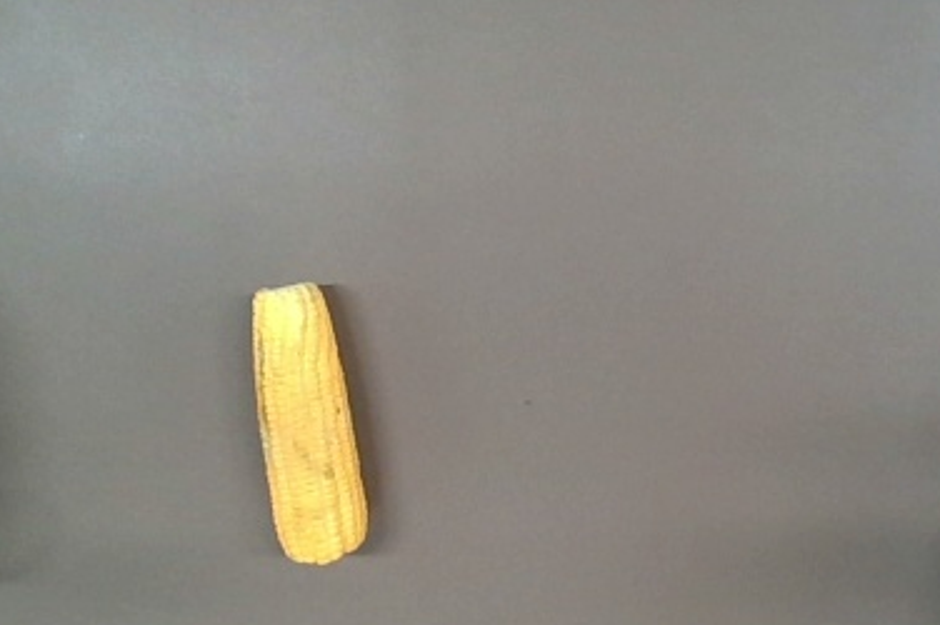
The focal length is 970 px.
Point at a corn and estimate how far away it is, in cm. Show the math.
Position in the image: (308, 423)
Endpoints: (284, 289), (329, 562)
Span in pixels = sqrt((329 - 284)**2 + (562 - 289)**2) = 277 px
Physical span ~ 15.2 cm
Depth = focal length * physical span / span in pixels = 970 * 15.2 / 277 = 53.2 cm
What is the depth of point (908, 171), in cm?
53.1
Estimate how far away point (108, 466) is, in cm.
57.2
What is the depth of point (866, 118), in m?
0.526
